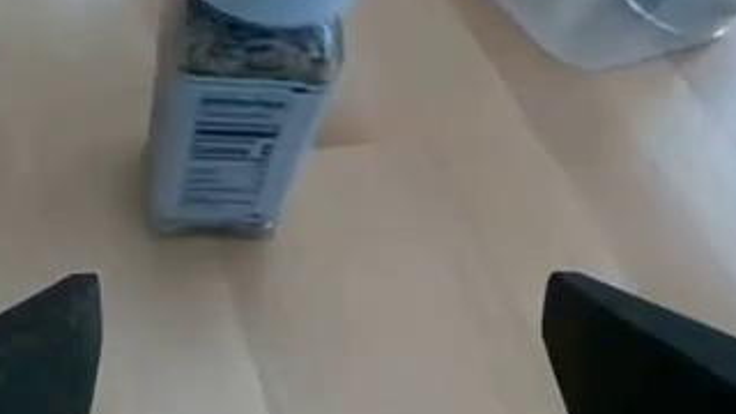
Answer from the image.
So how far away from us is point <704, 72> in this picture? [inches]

14.5 in

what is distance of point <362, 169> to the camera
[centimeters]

28.1 cm

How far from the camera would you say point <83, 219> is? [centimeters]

23.7 cm

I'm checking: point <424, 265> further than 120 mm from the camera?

Yes

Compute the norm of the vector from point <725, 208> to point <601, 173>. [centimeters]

5.3 cm

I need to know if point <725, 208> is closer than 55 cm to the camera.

Yes

